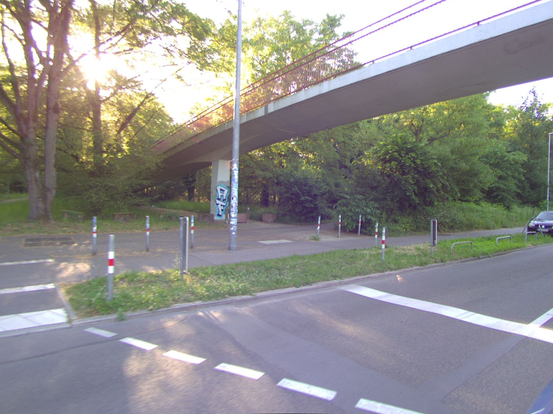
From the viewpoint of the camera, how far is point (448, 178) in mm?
17838

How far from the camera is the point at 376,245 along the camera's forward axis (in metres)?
11.2

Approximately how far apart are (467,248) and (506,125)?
47.6m

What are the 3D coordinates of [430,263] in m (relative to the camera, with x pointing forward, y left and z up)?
(8.80, -4.21, -1.44)

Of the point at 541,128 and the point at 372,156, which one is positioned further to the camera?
the point at 541,128

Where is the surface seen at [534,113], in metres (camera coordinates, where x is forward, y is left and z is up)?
(37.47, -30.37, 10.39)

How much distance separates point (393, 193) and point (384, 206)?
8.15 feet

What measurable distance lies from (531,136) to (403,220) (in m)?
33.0

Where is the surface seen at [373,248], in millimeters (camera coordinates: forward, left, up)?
(10488, -3213, -1252)

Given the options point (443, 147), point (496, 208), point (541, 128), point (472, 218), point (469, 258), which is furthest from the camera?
point (541, 128)

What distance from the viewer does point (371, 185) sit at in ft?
54.6

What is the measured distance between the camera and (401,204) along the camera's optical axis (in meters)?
17.4

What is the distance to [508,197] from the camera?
97.5ft

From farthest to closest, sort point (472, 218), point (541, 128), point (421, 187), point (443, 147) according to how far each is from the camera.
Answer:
point (541, 128)
point (472, 218)
point (443, 147)
point (421, 187)

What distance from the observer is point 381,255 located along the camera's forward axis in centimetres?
904

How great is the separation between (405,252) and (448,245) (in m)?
2.71

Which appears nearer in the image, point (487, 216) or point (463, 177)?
point (463, 177)

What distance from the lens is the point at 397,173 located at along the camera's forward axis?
1625 centimetres

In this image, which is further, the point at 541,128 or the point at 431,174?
the point at 541,128

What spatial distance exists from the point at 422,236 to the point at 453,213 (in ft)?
15.4

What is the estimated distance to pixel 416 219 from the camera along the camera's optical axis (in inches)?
673

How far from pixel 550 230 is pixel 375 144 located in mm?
10537

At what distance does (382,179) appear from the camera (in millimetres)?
16689
